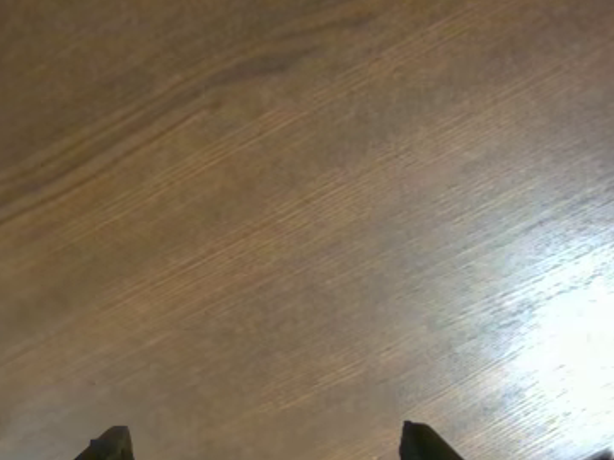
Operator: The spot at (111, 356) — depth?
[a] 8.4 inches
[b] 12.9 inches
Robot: b
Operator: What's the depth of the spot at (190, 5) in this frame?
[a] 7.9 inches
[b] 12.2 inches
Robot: b
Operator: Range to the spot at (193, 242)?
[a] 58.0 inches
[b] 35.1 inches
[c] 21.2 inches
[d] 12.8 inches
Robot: d
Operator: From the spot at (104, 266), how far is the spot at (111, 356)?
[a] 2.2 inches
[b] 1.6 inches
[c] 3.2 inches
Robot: a
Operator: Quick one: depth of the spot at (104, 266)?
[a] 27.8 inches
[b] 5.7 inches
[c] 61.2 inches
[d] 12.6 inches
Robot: d
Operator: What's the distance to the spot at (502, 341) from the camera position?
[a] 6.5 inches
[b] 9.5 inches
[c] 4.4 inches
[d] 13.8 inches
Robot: d
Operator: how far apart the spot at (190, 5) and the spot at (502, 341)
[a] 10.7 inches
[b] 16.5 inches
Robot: a
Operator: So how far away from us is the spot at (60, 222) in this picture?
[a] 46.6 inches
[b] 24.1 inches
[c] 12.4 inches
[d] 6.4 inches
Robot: c
